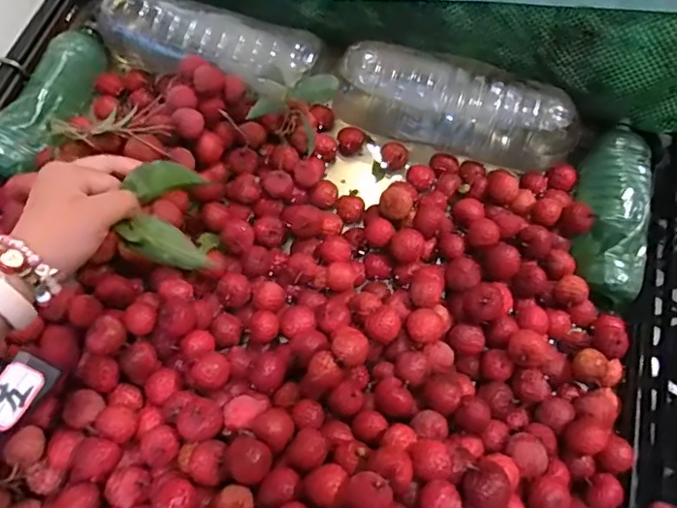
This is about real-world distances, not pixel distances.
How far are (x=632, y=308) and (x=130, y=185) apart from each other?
489 mm

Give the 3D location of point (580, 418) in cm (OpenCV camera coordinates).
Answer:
(22.0, 15.0, 49.6)

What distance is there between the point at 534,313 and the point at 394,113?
10.45 inches

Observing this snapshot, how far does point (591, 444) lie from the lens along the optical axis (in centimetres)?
47.9

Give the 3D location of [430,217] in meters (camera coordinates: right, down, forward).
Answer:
(0.096, -0.038, 0.573)

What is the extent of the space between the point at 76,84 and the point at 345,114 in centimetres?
31.9

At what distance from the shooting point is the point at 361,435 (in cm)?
46.9

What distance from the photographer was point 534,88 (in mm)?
596

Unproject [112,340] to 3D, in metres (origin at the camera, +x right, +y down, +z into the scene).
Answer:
(-0.203, 0.078, 0.488)

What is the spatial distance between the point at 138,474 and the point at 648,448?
446mm

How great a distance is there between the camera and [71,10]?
27.36 inches

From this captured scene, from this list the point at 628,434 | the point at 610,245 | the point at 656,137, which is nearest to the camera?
the point at 628,434

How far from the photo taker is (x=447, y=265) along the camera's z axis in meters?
0.559

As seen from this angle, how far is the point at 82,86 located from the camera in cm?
64.6

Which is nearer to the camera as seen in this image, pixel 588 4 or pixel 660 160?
pixel 588 4

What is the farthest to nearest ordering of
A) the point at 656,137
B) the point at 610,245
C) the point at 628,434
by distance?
1. the point at 656,137
2. the point at 610,245
3. the point at 628,434

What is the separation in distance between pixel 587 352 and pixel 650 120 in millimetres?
286

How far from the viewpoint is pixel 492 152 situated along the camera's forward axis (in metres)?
0.613

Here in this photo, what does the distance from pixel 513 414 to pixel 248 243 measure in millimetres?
307

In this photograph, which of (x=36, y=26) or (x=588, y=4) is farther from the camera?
(x=36, y=26)

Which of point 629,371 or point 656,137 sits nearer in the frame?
point 629,371

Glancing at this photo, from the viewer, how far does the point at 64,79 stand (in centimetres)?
62.5

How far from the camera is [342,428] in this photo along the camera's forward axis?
1.548 feet
